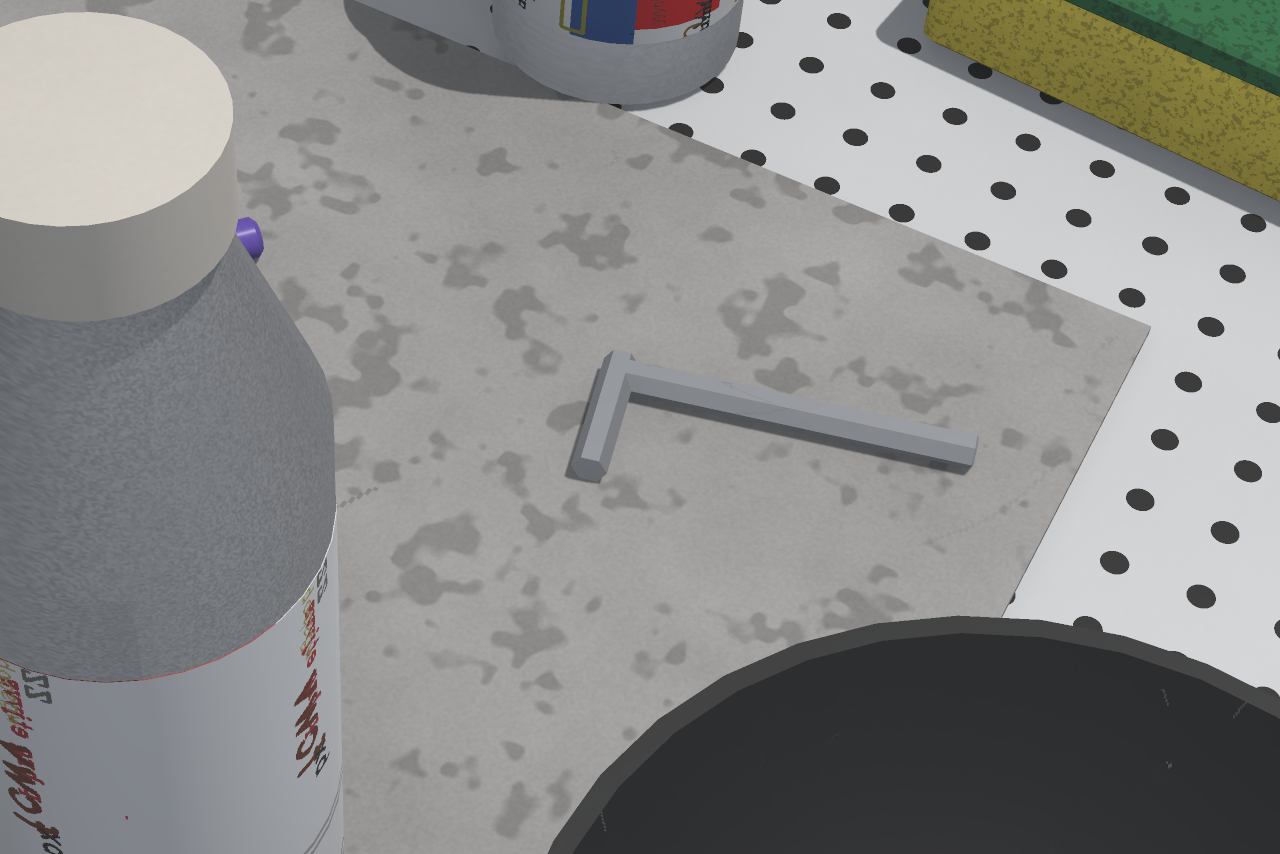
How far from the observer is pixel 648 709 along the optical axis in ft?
1.25

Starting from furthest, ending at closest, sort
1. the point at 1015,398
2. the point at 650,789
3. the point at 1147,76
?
the point at 1147,76 → the point at 1015,398 → the point at 650,789

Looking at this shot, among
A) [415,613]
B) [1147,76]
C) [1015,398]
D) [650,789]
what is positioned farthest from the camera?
[1147,76]

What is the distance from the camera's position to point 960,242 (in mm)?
453

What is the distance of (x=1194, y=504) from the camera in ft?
1.37

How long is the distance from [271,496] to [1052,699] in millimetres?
135

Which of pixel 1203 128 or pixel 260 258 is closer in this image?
pixel 260 258

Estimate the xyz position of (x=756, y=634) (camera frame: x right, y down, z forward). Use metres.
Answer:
(0.018, 0.033, 0.390)

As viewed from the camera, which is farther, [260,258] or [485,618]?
[260,258]

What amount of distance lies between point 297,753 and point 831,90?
221mm

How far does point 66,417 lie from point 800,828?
141 millimetres

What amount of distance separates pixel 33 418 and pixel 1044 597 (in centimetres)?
20.3

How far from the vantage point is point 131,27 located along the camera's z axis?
246 mm

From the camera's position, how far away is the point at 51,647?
0.26 m

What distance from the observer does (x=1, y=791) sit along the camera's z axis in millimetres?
294

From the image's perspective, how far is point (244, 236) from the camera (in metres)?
0.43

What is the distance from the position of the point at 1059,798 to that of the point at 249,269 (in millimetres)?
155

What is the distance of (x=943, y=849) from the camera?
0.35 metres

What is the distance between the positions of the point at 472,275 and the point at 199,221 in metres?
0.20

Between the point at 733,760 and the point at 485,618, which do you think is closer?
the point at 733,760

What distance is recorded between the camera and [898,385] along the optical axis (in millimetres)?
427

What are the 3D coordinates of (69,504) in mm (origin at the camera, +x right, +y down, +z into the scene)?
(-58, 8, 251)

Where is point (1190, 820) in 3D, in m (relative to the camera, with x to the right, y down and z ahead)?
(0.078, 0.056, 0.349)
